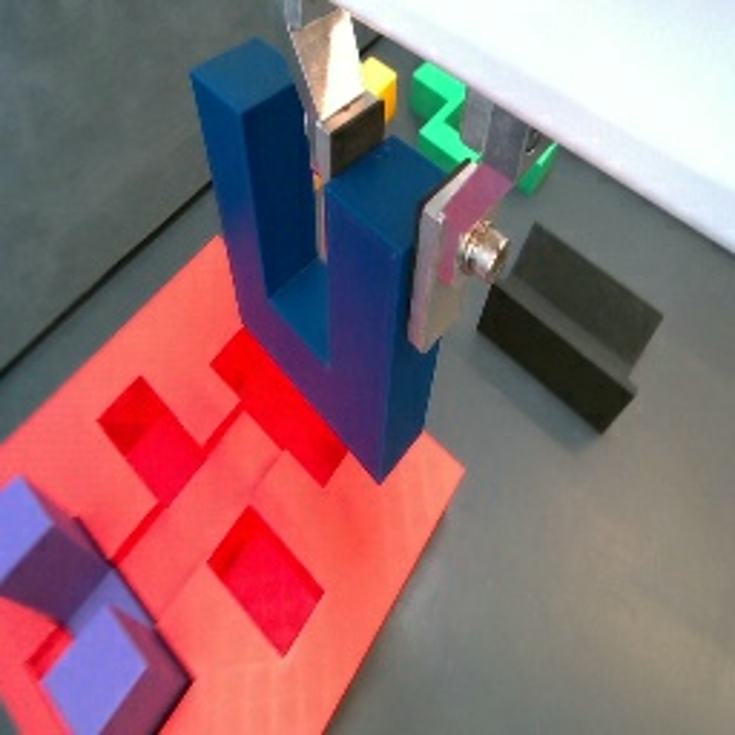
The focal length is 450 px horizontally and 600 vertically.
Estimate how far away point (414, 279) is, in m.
0.131
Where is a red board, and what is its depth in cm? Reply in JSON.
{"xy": [167, 446], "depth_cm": 32.5}
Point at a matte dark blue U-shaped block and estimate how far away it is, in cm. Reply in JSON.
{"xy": [337, 328], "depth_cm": 16.6}
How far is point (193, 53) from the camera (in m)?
0.423
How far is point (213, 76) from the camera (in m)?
0.163
